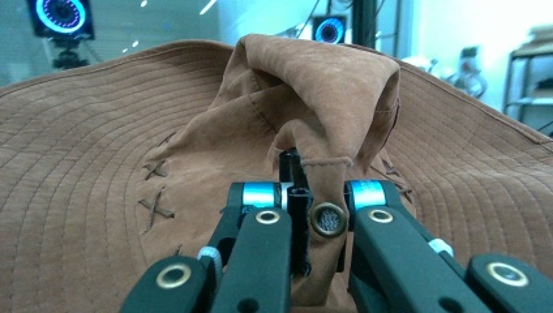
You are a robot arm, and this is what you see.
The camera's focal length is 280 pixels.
Prompt: Find the distance between the spot at [491, 93] and the camera.
A: 1.5 metres B: 2.8 metres
Response: B

Prompt: How far back from the lens is the spot at [433, 65]?
A: 2.7 metres B: 1.6 metres C: 4.5 metres D: 7.6 metres
Response: A

Prompt: Along the viewing direction, how far away is the spot at [442, 47]?
A: 6.4 metres B: 3.1 metres
Response: B

Prompt: need distance the spot at [428, 63] to the spot at [442, 47]
A: 0.7 metres B: 1.2 metres
Response: A

Prompt: Looking at this photo, what's the depth of the spot at [471, 33]?
A: 1.6 metres B: 0.9 metres C: 2.9 metres
Response: C

Prompt: For this image, is the spot at [428, 63] less than 1 metre away from the camera?
A: No B: Yes
Response: A

Prompt: What's the distance to the spot at [441, 72] from the camera position?
A: 25.6 metres B: 12.4 metres C: 6.0 metres D: 2.9 metres
Response: D

Prompt: What's the 3D distance the spot at [471, 33] to the spot at [491, 93]?
A: 1.9 metres B: 1.1 metres C: 0.7 metres D: 0.4 metres
Response: C

